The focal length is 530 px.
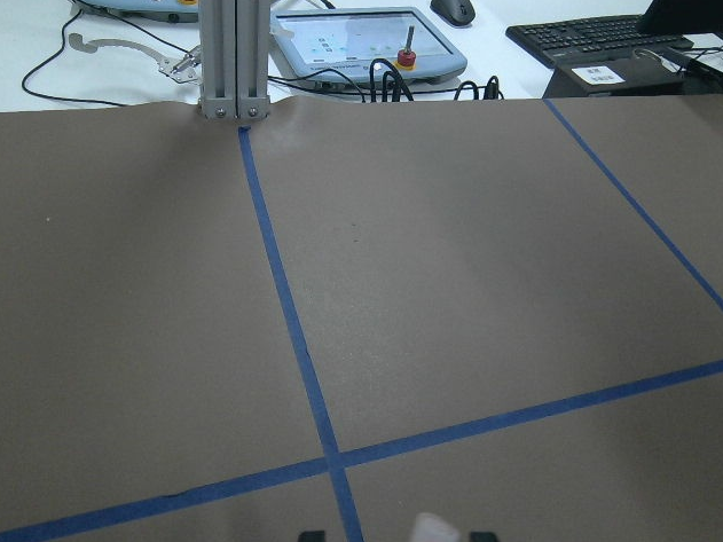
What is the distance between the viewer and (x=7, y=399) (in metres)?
0.333

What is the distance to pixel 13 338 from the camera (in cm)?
36.0

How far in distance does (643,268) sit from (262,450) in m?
0.396

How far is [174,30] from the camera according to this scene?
0.852 m

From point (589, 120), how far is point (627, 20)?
2.025 ft

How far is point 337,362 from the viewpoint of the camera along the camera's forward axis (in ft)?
1.278

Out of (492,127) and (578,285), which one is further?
(492,127)

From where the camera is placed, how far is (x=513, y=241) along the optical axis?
0.509m

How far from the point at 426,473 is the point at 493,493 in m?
0.045

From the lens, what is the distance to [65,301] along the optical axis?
1.262 feet

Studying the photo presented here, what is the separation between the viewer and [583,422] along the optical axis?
39.1cm

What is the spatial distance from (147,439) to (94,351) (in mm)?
78

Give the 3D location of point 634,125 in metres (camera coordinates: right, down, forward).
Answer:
(0.355, -0.189, 0.692)

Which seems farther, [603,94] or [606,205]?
[603,94]

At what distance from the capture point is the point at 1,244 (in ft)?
1.339

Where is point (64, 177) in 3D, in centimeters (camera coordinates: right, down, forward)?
(-26.0, -8.2, 46.6)

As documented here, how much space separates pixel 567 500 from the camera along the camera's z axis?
0.350m

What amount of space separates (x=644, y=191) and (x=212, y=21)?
48.7 centimetres

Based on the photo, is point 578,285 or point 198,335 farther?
point 578,285

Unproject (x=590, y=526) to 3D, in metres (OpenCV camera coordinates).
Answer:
(0.148, 0.165, 0.341)

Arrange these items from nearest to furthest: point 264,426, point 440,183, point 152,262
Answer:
point 264,426 → point 152,262 → point 440,183

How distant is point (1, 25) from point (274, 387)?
0.773 meters

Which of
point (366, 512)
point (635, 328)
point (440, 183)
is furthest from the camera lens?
point (440, 183)
